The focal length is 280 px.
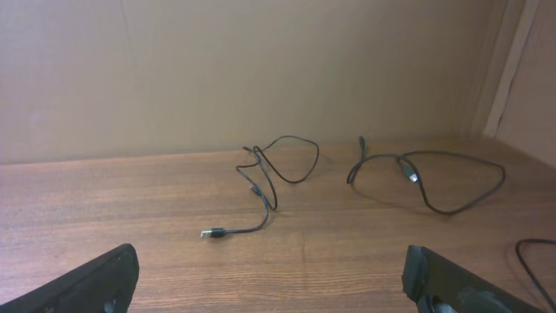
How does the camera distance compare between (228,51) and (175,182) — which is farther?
(228,51)

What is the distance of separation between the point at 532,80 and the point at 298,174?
49.2 centimetres

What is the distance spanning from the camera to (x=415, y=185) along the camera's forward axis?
0.468 meters

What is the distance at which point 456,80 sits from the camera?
1.969ft

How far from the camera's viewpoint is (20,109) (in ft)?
1.893

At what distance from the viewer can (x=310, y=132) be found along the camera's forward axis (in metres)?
0.635

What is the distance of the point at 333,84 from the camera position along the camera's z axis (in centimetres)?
59.1

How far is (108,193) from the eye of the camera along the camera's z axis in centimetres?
49.0

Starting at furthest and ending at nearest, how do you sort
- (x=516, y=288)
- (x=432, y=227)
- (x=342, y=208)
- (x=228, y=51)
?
(x=228, y=51) > (x=342, y=208) > (x=432, y=227) > (x=516, y=288)

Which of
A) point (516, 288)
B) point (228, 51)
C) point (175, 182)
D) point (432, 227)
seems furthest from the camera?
point (228, 51)

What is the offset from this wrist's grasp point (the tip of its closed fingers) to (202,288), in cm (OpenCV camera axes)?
(-7.8, 10.9, 20.9)

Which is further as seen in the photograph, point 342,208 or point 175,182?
point 175,182

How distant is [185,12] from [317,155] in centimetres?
37.2

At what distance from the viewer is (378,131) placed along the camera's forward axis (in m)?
0.643

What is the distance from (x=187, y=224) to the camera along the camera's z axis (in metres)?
0.404

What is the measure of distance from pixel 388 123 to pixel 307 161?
0.221 metres

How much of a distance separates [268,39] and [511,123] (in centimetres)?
54.0

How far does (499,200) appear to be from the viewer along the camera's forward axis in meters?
0.420

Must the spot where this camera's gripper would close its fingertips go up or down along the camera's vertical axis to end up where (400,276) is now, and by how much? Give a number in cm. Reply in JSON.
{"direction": "down", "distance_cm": 9.7}

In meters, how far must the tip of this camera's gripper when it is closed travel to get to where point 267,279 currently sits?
0.239

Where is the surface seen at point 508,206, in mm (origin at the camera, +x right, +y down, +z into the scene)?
(340, 74, 406)

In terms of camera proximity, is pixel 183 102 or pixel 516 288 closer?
pixel 516 288

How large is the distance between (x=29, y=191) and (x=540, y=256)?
77.5cm

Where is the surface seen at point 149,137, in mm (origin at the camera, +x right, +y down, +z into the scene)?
(-277, -39, 619)

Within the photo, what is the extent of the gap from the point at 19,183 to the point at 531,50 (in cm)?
102.1

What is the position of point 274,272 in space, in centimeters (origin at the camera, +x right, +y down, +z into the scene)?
(-0.1, 13.2, 31.9)

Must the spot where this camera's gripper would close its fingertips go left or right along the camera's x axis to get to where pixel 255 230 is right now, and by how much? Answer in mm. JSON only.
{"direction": "left", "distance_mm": 26}
